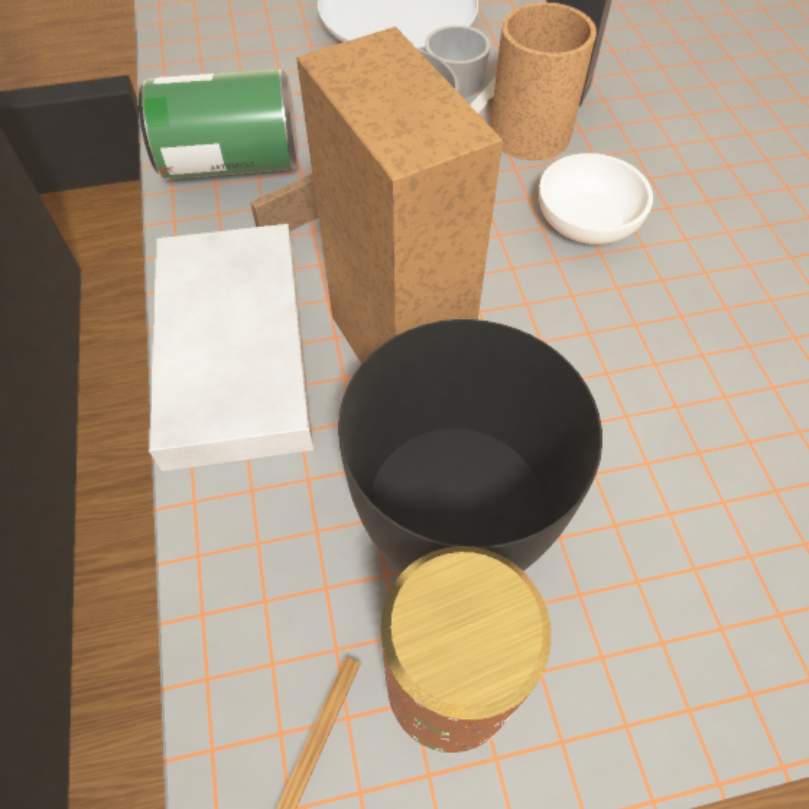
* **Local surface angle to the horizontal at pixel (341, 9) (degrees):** 0
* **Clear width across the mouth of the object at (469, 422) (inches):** 4.9
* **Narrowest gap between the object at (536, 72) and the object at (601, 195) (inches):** 1.3
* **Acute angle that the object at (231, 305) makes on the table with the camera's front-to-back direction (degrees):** 9
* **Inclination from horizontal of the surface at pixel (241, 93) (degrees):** 18
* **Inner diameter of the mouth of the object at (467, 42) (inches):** 2.0
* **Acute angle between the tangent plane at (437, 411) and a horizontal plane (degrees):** 79
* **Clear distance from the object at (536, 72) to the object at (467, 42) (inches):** 1.3
